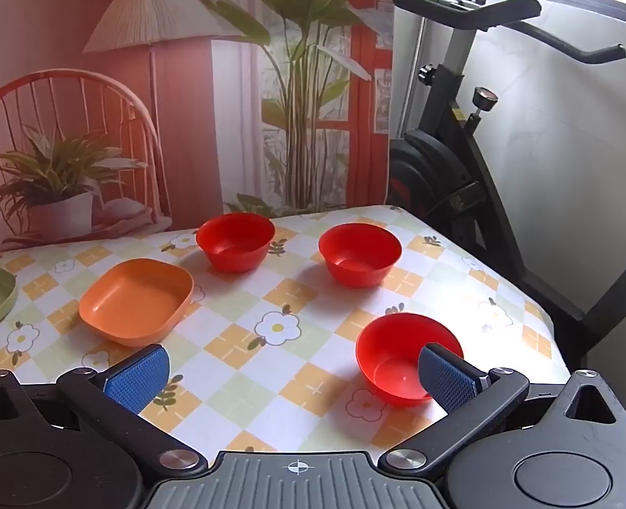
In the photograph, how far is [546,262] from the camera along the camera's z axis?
0.978 meters

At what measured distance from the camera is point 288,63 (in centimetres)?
69.8

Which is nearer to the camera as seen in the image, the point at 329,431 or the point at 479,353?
the point at 329,431

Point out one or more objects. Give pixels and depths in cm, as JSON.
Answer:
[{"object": "orange plate", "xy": [137, 299], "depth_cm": 51.1}]

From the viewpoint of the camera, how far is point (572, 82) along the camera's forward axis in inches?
29.49

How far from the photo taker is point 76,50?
1.634ft

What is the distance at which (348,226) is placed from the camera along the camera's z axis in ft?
1.961

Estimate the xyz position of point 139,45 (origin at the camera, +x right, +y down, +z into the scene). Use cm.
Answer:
(-29.8, -36.5, 55.0)

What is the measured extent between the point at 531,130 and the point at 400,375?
0.863 m

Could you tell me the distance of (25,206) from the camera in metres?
0.606

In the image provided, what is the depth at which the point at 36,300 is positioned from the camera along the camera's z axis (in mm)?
497

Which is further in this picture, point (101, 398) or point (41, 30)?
point (41, 30)

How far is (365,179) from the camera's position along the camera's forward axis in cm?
91.2

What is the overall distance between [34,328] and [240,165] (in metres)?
0.513

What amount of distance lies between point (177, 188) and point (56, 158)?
0.262 m

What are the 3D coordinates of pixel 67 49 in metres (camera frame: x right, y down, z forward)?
(-0.411, -0.351, 0.489)

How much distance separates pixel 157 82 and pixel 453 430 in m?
0.709

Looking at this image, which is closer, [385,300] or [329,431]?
[329,431]
